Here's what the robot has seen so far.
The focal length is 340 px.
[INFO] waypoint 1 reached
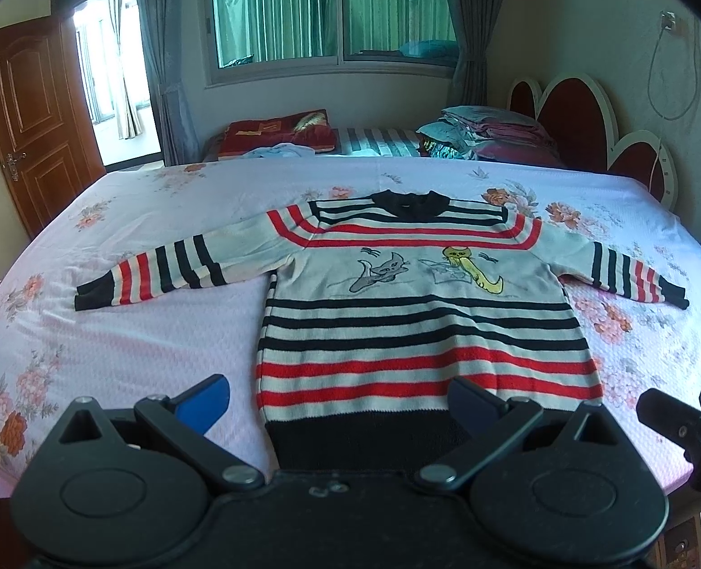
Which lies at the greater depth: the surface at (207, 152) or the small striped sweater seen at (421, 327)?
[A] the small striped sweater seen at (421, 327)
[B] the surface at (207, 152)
B
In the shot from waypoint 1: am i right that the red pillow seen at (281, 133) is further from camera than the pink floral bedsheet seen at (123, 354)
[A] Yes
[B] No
A
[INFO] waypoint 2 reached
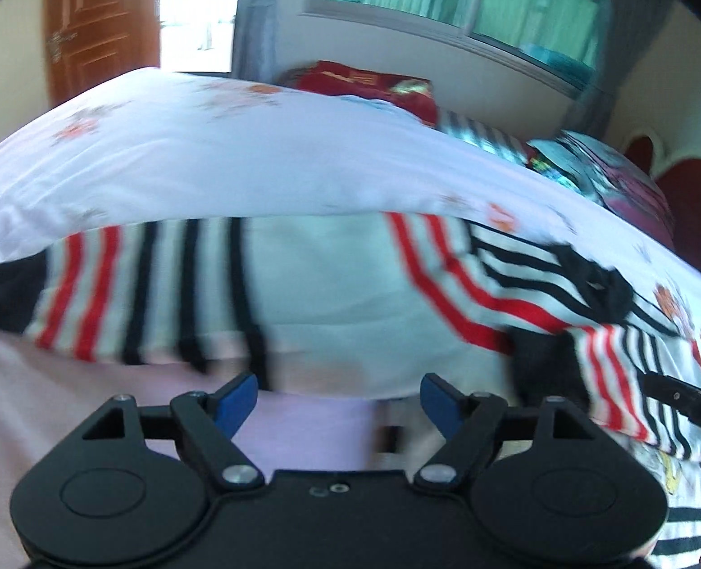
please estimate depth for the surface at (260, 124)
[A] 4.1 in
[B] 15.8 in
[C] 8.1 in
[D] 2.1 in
B
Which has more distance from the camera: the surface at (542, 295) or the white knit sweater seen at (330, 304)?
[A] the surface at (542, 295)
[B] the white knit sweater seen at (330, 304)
A
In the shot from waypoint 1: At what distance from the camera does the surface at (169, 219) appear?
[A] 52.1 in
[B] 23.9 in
B
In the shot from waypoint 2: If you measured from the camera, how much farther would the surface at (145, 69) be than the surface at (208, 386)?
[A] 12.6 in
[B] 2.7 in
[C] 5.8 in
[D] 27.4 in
A
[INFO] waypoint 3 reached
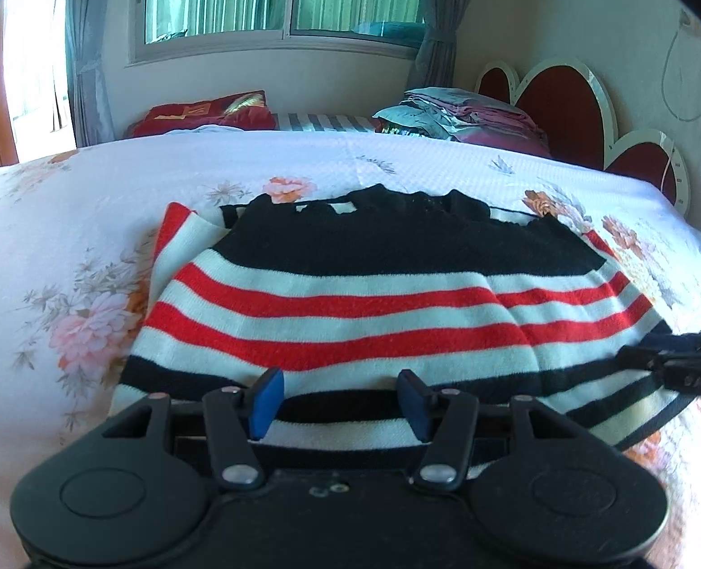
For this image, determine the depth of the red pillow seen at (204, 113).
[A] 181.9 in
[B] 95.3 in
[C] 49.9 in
C
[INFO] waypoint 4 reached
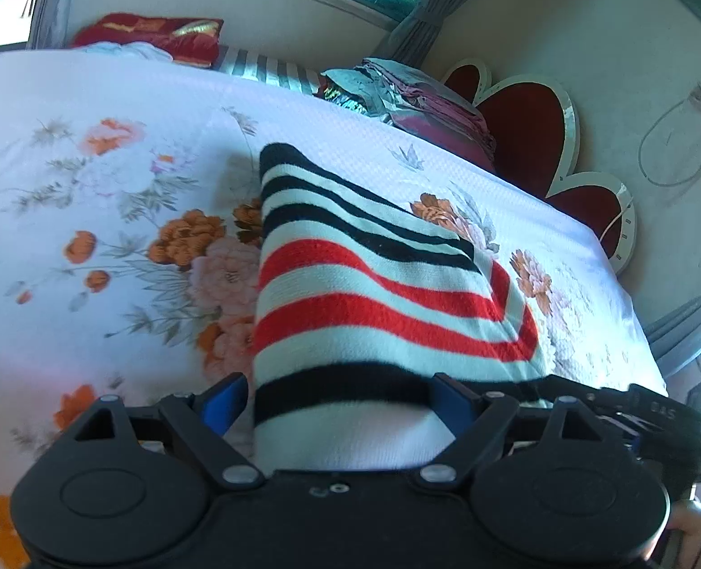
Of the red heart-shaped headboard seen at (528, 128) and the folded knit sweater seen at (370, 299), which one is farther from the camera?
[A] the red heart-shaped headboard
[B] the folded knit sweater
A
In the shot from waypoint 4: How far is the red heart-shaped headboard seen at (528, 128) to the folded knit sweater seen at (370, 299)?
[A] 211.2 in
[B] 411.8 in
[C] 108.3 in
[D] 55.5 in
D
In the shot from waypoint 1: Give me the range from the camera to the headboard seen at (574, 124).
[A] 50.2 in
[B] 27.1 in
A
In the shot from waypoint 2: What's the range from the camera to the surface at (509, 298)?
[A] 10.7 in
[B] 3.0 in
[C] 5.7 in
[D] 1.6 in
A
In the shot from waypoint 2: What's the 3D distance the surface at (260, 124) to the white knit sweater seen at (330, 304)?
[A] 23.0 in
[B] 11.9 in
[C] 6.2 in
B
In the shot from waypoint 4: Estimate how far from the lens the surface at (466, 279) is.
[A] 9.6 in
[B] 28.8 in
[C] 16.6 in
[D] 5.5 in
A
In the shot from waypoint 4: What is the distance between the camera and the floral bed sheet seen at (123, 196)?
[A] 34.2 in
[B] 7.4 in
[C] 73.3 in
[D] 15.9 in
B
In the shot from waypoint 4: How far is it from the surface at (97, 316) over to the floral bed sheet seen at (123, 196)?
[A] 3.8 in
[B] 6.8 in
A
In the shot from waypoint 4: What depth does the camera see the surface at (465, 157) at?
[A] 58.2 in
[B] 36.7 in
B
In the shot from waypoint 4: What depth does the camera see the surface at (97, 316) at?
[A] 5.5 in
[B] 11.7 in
A
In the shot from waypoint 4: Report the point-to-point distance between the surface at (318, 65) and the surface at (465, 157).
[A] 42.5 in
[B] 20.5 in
A
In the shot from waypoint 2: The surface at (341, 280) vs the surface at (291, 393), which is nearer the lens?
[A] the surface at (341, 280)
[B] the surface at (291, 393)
B
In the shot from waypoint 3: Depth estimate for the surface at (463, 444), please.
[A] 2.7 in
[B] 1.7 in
A
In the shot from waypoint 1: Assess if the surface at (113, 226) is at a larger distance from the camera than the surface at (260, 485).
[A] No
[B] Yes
B
